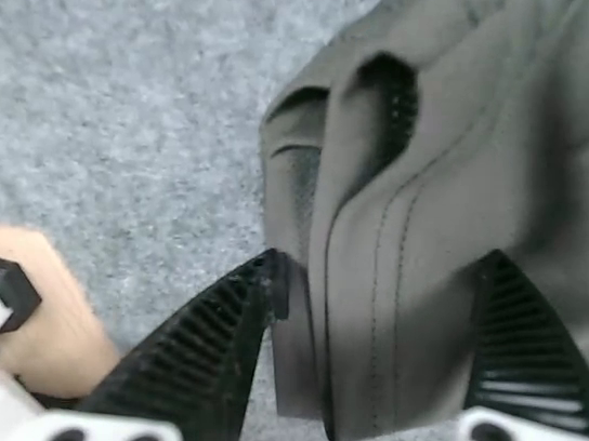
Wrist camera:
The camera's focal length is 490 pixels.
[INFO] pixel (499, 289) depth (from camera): 10.3 cm
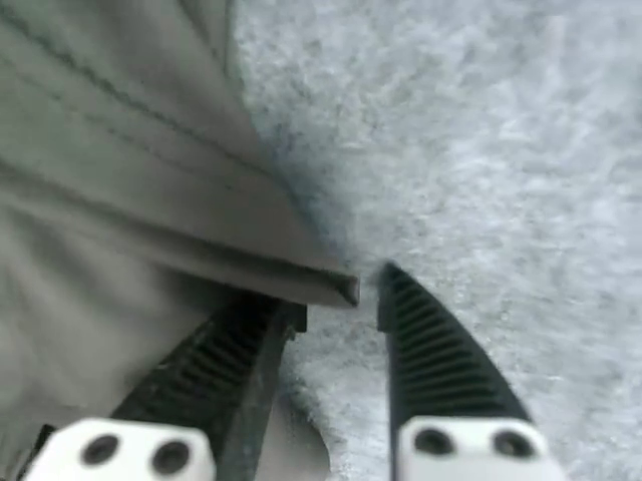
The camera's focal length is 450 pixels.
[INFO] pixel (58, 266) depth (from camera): 11.4 cm
